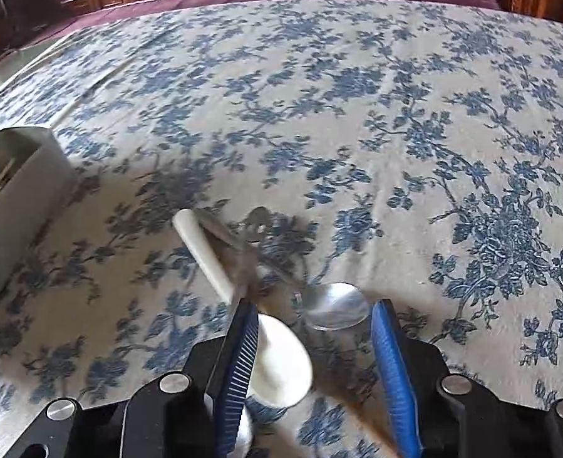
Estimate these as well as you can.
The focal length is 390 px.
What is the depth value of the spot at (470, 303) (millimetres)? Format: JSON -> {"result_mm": 187}
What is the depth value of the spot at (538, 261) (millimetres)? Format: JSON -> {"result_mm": 192}
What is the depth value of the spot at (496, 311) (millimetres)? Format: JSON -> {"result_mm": 180}
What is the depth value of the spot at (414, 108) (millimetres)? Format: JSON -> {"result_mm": 305}
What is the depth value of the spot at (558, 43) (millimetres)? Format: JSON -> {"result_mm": 374}
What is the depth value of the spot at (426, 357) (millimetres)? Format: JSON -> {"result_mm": 89}
